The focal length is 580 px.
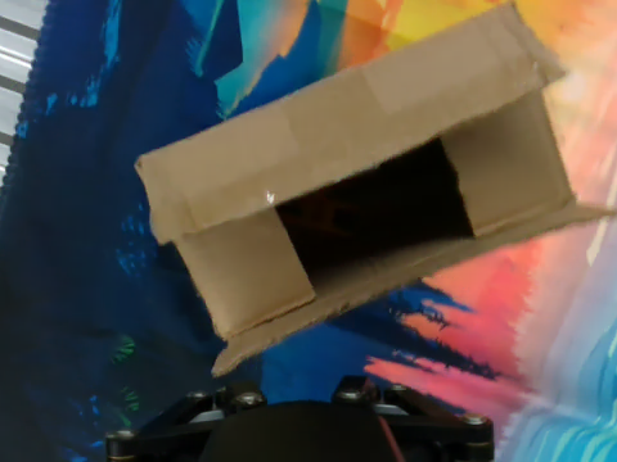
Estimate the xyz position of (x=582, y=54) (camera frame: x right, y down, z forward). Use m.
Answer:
(0.205, -0.132, 0.439)

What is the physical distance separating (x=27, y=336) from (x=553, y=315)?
421 mm

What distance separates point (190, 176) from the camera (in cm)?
29.0

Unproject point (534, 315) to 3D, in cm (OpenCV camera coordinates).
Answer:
(18.2, 6.8, 47.1)

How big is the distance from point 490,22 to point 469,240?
110 mm

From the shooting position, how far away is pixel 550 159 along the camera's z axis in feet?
1.007

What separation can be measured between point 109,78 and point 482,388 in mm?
381

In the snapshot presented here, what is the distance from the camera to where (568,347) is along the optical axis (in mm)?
477

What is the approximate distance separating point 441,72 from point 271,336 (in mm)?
154

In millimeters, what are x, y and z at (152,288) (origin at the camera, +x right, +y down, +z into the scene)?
(-123, 45, 455)

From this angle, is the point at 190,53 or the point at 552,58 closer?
the point at 552,58

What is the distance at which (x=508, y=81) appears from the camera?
273 mm

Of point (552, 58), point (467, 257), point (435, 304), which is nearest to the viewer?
point (552, 58)

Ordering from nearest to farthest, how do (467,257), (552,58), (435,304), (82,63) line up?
1. (552,58)
2. (467,257)
3. (82,63)
4. (435,304)

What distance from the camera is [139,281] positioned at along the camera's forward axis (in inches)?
17.89

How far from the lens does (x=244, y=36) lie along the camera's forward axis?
42.7 cm

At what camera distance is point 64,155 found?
0.437m

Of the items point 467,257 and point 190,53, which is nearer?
point 467,257

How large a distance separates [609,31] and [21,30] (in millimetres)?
431

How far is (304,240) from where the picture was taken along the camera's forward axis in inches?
16.85

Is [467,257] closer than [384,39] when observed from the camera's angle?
Yes

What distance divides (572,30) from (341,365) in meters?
0.310

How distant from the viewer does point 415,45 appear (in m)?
0.292
